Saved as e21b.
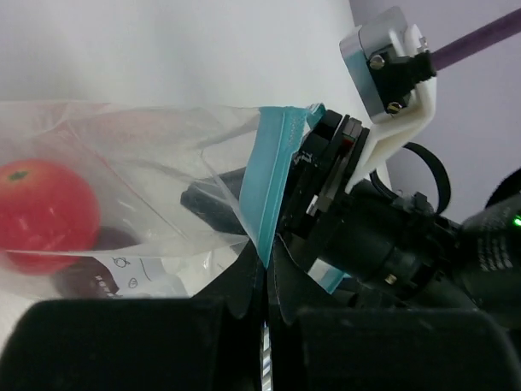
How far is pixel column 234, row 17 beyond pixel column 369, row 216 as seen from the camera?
27.0cm.
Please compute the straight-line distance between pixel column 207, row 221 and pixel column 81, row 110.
19.1cm.
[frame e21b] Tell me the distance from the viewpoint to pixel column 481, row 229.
14.2cm.
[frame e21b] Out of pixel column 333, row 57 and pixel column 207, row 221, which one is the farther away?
Pixel column 333, row 57.
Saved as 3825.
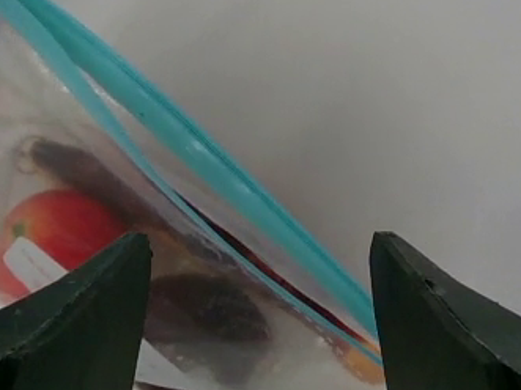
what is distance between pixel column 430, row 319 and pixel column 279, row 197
31.3cm.
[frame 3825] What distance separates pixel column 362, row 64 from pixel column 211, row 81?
10.5cm.
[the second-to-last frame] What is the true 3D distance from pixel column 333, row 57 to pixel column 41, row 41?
42.7cm.
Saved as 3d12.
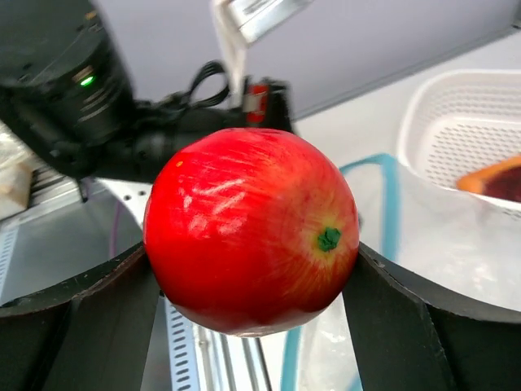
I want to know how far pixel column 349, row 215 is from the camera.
11.1cm.
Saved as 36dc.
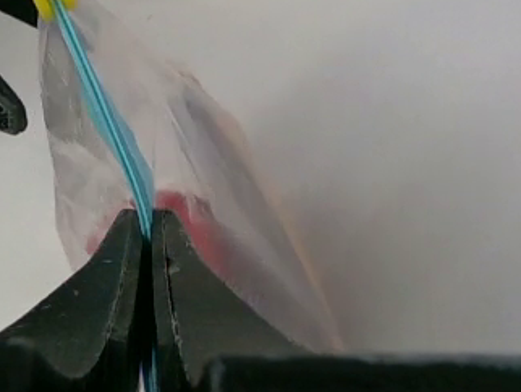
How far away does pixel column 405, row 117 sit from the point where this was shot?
43.2cm.
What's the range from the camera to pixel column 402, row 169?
41.9cm.
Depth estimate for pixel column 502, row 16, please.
44.2cm.
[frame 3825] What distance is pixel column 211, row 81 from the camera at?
42.7cm.
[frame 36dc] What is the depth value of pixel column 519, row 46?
43.1cm.
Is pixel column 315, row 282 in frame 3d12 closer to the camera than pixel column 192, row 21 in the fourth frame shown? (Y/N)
Y.
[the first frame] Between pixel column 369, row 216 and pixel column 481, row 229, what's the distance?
5.2cm.
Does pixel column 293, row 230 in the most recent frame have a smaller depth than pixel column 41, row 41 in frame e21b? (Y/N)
N.
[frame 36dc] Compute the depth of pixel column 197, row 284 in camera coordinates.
10.0cm.
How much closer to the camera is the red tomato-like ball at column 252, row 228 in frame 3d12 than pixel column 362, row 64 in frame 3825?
32.0cm.
